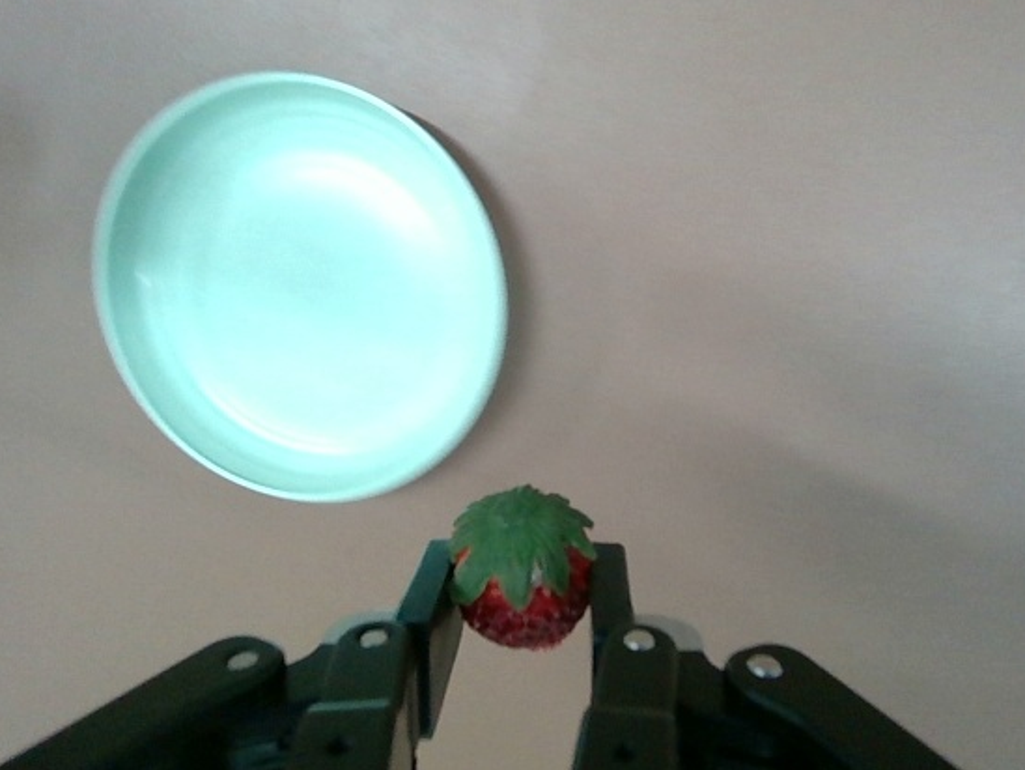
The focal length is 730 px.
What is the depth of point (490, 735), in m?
0.392
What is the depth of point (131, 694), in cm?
10.1
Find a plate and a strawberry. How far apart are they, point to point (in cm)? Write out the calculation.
Plate: pixel (299, 277), depth ≈ 35.0 cm
Strawberry: pixel (523, 554), depth ≈ 13.8 cm
Difference across the image ≈ 14.1 cm
Depth difference = 35.0 - 13.8 = 21.2 cm
Distance = sqrt(difference across the image^2 + depth difference^2) = sqrt(14.1^2 + 21.2^2) = 25.5 cm
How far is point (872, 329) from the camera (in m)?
0.325
